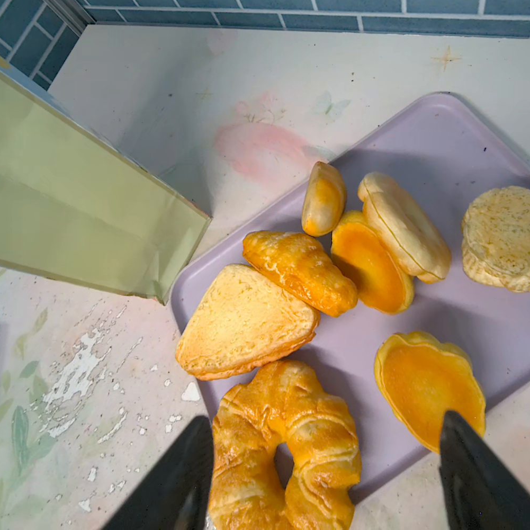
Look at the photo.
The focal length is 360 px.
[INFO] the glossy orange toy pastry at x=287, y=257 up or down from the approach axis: Down
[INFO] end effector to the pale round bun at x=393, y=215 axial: 19 centimeters
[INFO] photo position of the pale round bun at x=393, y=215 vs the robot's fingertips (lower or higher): Higher
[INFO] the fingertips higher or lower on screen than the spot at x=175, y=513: Higher
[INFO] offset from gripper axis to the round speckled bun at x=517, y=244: Right 16 centimeters / down 5 centimeters
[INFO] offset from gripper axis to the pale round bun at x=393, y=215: Right 6 centimeters / down 3 centimeters
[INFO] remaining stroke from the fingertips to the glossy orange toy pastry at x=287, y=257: 21 centimeters
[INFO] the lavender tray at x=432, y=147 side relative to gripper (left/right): Right
